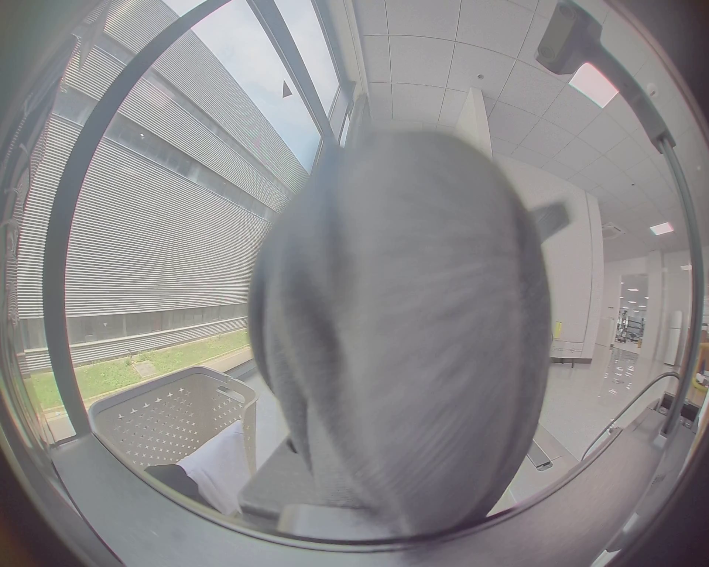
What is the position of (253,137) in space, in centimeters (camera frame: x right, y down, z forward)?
(-54.0, -80.2, 82.5)

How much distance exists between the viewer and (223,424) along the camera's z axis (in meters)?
0.42

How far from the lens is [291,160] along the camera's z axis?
118.4 centimetres

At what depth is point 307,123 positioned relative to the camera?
1232 mm

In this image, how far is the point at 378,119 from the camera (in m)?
2.08

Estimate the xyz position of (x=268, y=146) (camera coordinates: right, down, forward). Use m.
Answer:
(-0.505, -0.819, 0.947)

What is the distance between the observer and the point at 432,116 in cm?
182.7

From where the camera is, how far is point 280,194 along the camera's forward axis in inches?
46.48

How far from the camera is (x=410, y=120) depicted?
6.553 ft

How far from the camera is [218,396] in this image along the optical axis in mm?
444

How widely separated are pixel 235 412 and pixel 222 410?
4.3 centimetres

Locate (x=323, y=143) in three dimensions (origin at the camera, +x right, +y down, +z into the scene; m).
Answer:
(-0.266, -1.283, 1.521)

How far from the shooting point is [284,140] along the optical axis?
106.0cm
